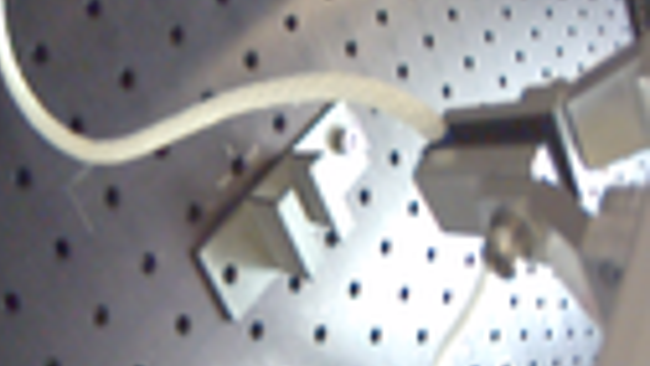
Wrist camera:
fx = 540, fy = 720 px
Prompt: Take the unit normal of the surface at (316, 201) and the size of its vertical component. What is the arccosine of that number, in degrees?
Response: 87

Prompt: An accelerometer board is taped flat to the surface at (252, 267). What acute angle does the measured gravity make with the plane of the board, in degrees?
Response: 88

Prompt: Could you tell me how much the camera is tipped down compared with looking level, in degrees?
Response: 54

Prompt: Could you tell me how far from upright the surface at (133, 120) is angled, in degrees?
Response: 90

